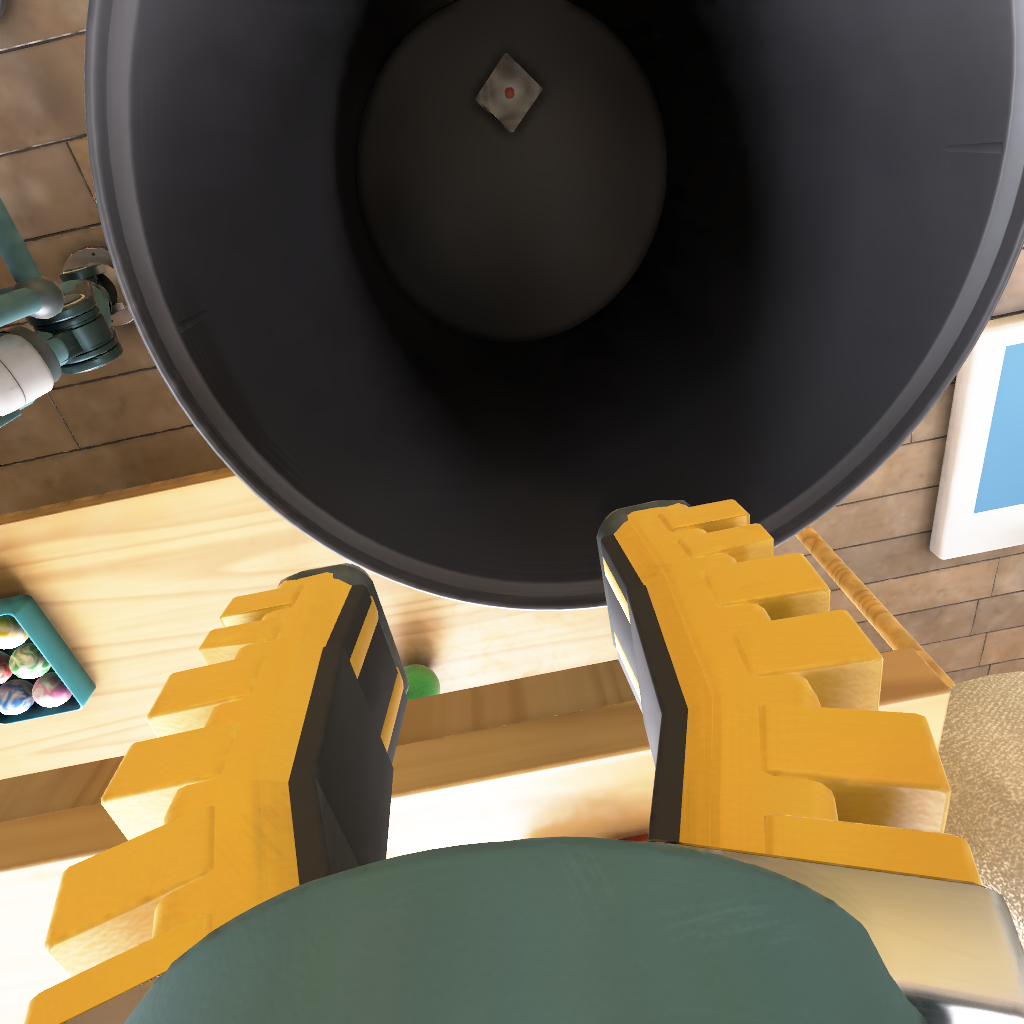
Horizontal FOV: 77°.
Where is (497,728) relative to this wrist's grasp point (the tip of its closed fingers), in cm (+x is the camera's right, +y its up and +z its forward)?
(-0.5, -8.4, 20.3)

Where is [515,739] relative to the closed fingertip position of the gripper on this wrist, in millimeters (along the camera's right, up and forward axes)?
(4, -87, 195)

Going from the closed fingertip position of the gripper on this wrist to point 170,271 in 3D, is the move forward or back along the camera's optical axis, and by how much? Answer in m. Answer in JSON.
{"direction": "forward", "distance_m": 0.062}

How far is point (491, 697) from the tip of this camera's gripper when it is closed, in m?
0.29

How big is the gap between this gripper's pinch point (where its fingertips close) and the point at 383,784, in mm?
30

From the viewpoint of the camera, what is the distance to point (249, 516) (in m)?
0.78

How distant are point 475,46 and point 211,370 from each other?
28.6cm

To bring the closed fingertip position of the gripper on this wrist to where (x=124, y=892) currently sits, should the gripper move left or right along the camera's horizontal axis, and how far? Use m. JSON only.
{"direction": "left", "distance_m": 0.036}

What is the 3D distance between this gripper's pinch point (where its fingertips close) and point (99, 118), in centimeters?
15.0

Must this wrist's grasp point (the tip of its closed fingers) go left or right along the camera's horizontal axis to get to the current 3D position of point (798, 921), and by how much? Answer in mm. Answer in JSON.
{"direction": "right", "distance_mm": 21}

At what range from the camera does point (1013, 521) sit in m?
1.06

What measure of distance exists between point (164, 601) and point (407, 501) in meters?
0.73

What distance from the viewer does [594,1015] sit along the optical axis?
34mm

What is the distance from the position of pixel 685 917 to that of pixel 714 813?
0.076 ft

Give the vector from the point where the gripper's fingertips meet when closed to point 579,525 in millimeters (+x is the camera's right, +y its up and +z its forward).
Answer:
(29, 17, 143)

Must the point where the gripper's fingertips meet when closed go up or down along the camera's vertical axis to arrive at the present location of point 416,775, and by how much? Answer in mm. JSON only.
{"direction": "down", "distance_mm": 102}

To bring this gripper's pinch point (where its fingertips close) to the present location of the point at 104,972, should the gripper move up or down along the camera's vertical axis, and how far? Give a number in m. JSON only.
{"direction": "down", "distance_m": 0.018}

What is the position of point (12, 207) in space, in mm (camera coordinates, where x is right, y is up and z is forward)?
(-602, 367, 778)

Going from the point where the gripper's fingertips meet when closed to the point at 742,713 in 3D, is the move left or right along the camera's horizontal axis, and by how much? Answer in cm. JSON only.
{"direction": "right", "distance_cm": 2.7}

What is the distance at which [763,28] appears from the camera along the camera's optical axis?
24.8cm
